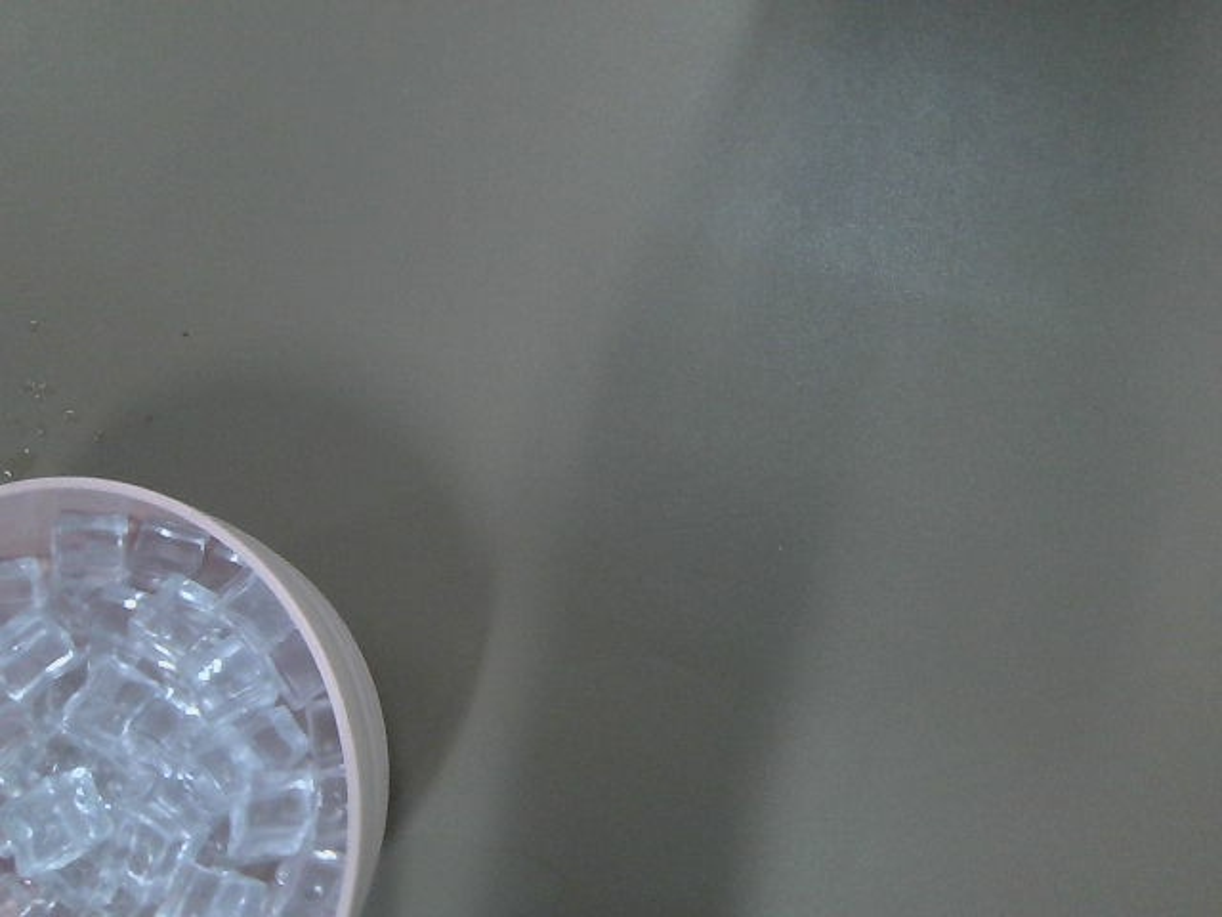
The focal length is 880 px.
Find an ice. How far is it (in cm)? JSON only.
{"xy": [52, 822], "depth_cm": 29.9}
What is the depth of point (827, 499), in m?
0.330
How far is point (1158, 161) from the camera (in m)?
0.326
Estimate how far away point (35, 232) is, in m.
0.397
